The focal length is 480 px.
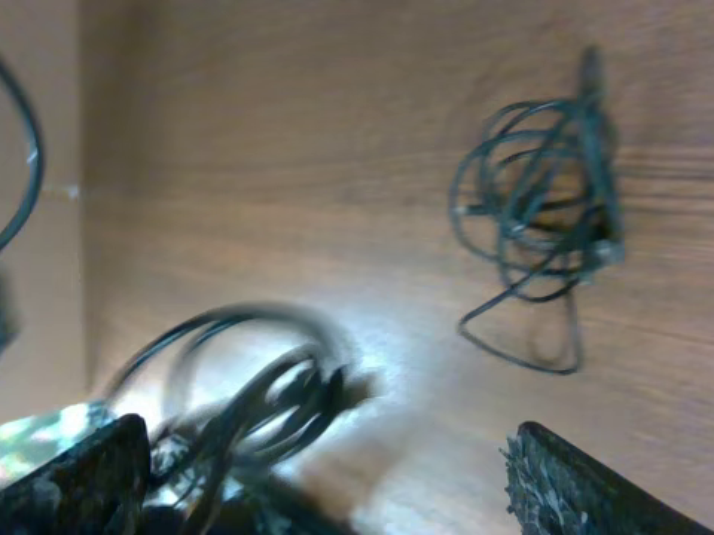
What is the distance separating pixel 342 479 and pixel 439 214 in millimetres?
272

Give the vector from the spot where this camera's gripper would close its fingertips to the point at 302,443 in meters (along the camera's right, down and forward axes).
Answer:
(-0.051, 0.146, 0.399)

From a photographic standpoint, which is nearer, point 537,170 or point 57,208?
point 537,170

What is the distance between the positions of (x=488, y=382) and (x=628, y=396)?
91mm

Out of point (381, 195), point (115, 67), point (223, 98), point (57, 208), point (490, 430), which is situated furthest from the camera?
point (57, 208)

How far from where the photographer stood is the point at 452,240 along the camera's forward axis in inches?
14.55

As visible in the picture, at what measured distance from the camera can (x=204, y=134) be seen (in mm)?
578

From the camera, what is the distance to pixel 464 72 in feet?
1.16

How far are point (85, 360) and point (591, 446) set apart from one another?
88.4 cm

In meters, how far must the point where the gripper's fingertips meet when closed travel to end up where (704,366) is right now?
0.27

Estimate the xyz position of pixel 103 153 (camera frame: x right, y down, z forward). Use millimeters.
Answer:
(-419, -188, 776)

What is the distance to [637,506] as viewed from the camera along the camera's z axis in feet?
0.21

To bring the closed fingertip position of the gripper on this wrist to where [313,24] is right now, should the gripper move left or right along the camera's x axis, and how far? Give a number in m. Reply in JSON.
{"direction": "left", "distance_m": 0.037}

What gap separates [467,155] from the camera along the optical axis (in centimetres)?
35.7

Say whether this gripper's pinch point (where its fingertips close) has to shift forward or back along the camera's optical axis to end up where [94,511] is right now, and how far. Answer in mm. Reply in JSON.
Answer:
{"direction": "back", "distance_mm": 22}

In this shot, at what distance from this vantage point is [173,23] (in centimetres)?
61.1

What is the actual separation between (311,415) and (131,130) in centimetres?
51.3

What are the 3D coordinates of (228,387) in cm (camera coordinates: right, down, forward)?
(-15.7, 14.6, 58.2)

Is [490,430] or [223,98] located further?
[223,98]

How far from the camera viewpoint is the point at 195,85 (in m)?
0.58

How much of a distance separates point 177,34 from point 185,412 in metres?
0.50

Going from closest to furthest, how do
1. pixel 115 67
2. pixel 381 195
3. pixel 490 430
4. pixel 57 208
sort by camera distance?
1. pixel 490 430
2. pixel 381 195
3. pixel 115 67
4. pixel 57 208

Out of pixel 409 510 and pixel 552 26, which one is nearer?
pixel 552 26

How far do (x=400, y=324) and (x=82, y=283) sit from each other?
2.356 ft

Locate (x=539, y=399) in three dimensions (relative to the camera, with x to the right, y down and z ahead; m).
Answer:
(0.124, 0.090, 0.335)

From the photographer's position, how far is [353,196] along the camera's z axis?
1.415ft

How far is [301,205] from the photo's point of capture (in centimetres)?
47.6
